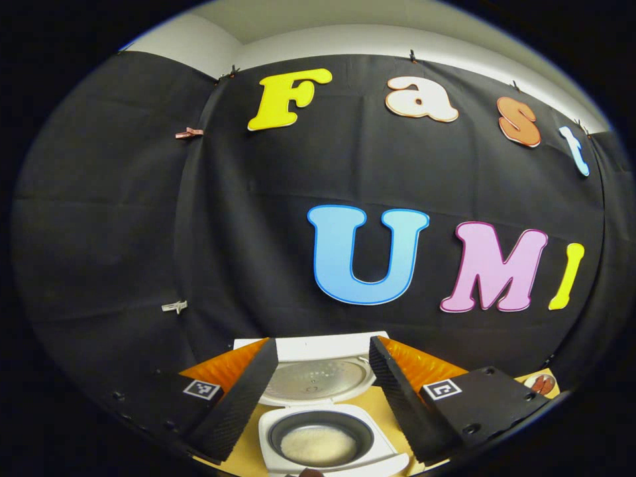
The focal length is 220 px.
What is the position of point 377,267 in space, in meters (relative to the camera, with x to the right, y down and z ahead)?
(0.160, 0.087, 0.545)

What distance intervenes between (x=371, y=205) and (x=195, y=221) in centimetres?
58.4

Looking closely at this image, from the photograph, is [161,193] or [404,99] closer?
[404,99]

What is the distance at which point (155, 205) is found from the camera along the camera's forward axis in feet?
1.807

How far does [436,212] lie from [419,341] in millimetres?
421

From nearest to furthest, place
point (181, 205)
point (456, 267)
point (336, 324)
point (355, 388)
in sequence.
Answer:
point (355, 388) → point (456, 267) → point (336, 324) → point (181, 205)

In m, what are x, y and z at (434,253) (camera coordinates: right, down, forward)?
(0.312, 0.043, 0.504)

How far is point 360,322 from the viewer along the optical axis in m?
0.548

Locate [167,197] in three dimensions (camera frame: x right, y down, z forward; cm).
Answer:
(-52.4, -16.5, 59.4)

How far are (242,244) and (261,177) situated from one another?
0.814ft

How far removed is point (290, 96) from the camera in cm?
58.4

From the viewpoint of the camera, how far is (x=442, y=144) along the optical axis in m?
0.479

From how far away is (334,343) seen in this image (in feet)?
0.818

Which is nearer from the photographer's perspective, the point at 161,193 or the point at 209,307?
the point at 161,193

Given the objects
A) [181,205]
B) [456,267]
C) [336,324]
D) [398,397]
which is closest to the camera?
[398,397]

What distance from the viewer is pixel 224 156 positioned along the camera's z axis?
634mm

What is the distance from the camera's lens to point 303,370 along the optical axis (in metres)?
0.260

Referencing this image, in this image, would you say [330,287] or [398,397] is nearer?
[398,397]

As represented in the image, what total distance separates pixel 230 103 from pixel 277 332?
0.996m

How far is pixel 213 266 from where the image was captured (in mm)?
658

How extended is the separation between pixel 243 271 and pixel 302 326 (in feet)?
0.872

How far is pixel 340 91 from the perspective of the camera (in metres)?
0.550

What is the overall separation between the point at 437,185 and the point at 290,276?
50.9 centimetres
